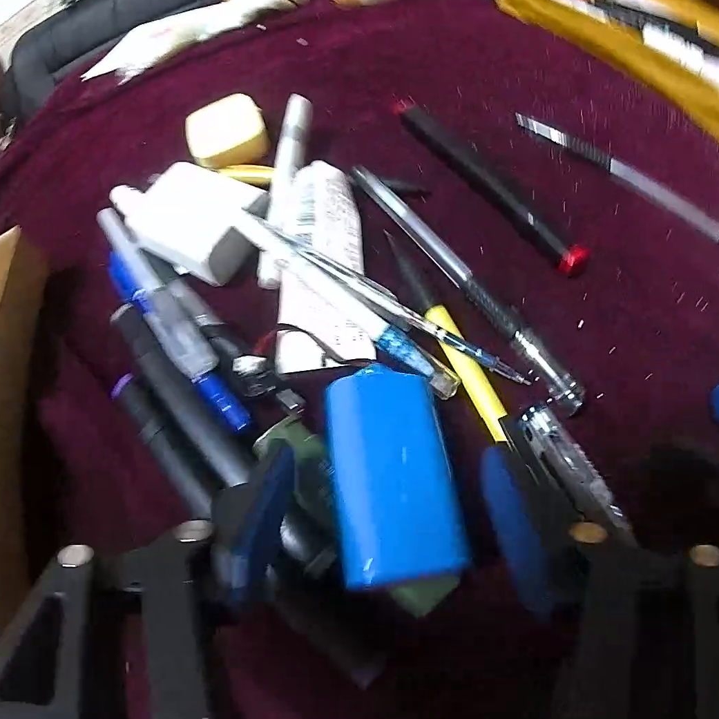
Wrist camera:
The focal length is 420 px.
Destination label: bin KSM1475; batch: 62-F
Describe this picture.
A gripper's view of a messy pile of pens and other small items on a dark red cloth, with a bright blue object between its fingers.
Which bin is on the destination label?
Bin KSM1475
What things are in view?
Pens, markers, a white block, a pale yellow block, a white tube, a blue block-like object and gripper fingers on a dark red cloth.
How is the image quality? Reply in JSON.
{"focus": "somewhat blurry", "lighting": "bright glare on pale items, dark near the bottom"}
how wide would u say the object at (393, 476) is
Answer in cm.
~3.4 cm
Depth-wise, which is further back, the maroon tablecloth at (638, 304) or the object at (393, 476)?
the maroon tablecloth
